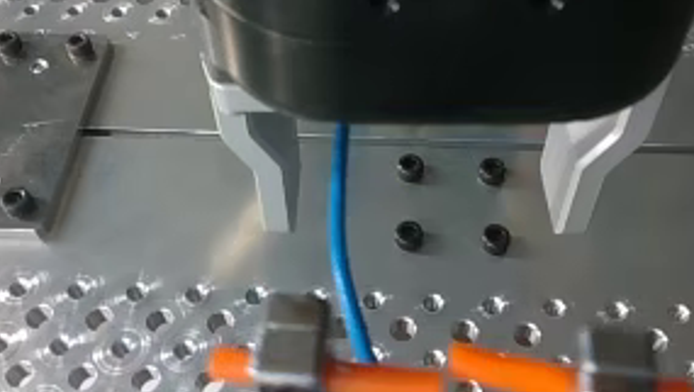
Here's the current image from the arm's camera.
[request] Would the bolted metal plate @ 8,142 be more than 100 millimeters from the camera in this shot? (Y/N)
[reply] Y.
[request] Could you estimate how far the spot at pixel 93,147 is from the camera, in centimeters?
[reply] It's 29.1 centimeters away.
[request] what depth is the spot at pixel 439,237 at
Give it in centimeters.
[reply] It's about 26.2 centimeters away.
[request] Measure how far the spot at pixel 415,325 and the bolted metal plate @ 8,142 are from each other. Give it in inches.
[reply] About 6.7 inches.
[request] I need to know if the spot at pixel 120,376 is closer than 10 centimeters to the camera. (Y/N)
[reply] N.
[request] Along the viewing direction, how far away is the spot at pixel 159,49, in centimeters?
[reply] 32.1 centimeters, roughly.
